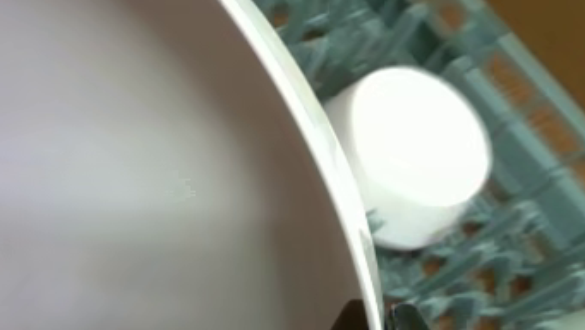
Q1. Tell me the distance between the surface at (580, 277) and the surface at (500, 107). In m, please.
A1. My estimate is 0.144 meters.

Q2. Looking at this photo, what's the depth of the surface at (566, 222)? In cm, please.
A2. About 43.5 centimeters.

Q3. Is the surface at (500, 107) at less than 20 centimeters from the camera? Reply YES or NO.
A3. NO.

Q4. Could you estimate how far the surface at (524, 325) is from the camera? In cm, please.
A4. 36.3 centimeters from the camera.

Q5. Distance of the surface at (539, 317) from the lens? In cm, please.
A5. Somewhere near 37.2 centimeters.

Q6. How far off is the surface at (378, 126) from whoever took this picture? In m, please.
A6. 0.317 meters.

